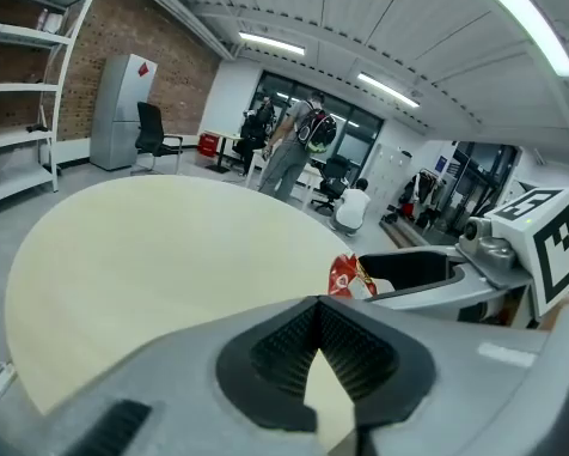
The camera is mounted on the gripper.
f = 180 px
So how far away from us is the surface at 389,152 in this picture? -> 3.64 m
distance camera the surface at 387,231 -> 3.51 m
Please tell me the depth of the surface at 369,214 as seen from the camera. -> 4.30 m
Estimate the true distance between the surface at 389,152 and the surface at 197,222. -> 4.51 m
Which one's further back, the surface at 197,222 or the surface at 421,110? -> the surface at 421,110
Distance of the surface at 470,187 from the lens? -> 3.93 m
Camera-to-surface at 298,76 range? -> 3.56 m
